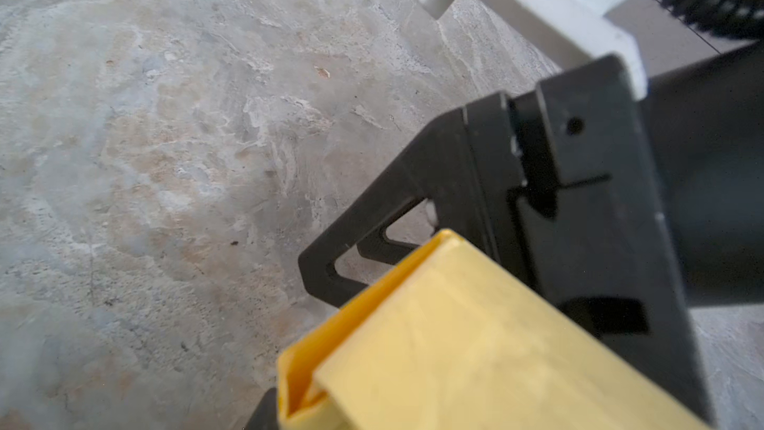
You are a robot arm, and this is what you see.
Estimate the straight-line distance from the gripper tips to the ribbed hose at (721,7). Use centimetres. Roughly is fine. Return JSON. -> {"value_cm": 13}
